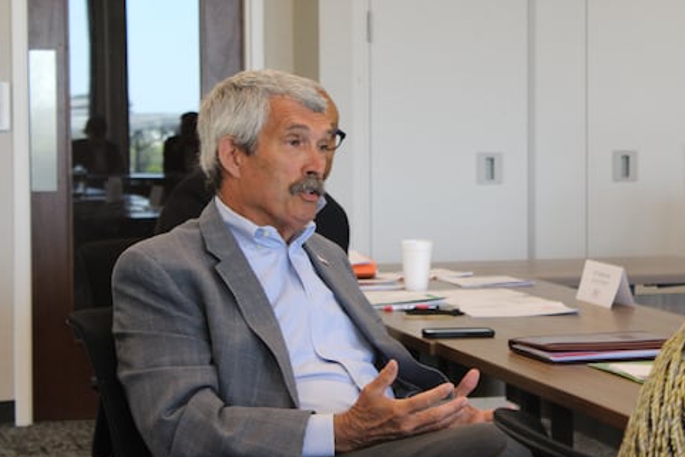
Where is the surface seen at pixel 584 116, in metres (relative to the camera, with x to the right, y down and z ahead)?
(1.12, -0.52, 5.29)

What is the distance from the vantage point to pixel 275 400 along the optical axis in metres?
2.01

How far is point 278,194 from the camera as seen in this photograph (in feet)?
7.59

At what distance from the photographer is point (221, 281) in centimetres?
209

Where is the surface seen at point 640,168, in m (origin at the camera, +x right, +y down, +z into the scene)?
(1.41, -0.28, 5.39)

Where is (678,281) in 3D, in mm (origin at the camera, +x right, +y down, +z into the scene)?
(1116, 175, 3781)

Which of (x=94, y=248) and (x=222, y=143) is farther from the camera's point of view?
(x=94, y=248)

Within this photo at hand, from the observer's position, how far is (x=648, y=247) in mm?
5443

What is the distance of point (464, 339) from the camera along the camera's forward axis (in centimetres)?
245

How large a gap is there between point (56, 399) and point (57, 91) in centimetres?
135

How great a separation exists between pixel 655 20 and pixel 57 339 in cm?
311

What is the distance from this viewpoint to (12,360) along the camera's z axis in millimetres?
4962

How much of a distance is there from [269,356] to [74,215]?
3198 millimetres

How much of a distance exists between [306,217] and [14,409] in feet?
10.1

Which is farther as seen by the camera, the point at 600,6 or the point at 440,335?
the point at 600,6

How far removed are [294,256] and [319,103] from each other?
0.32m

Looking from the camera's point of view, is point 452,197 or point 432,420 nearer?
point 432,420

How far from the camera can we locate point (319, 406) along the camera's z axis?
2.12 metres

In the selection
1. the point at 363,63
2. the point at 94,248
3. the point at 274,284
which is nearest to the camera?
the point at 274,284

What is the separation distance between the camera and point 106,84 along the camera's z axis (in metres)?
5.04

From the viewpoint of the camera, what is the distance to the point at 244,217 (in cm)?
232

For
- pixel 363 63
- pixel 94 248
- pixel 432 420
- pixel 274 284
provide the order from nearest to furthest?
pixel 432 420 → pixel 274 284 → pixel 94 248 → pixel 363 63

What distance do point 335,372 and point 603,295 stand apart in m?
1.04
